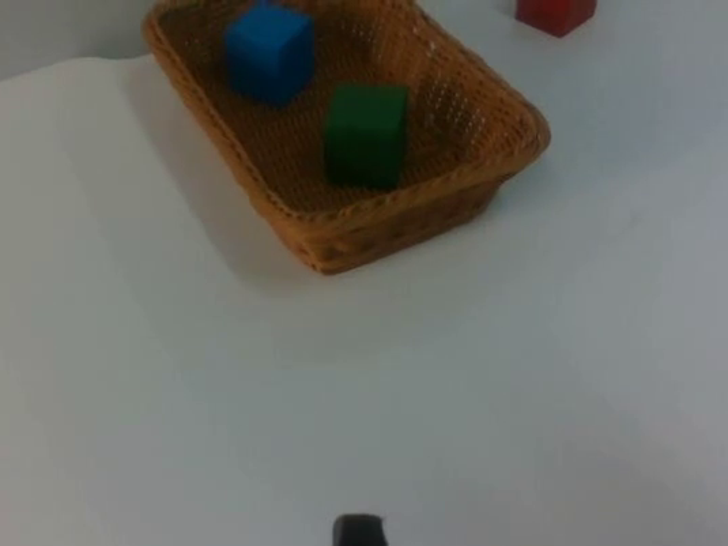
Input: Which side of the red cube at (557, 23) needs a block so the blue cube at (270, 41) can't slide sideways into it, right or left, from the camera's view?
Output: Left.
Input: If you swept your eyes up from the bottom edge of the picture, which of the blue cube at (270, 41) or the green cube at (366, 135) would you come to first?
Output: The green cube.
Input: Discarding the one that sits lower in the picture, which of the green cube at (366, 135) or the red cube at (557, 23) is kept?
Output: The red cube.
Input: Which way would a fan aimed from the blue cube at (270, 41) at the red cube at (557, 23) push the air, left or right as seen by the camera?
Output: Right.
